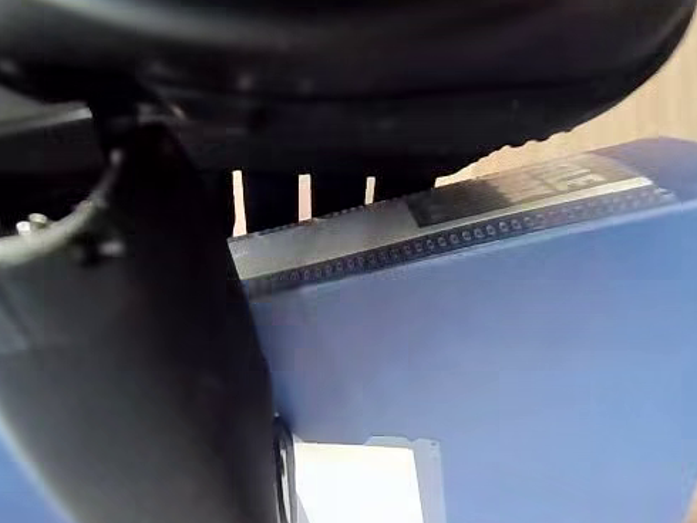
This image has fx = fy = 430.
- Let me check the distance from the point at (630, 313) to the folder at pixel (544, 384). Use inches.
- 0.8 inches
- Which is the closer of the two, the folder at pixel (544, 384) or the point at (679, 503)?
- the folder at pixel (544, 384)
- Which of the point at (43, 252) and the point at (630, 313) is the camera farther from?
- the point at (630, 313)
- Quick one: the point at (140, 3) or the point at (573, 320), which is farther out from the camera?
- the point at (573, 320)
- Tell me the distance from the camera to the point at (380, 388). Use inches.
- 3.4 inches
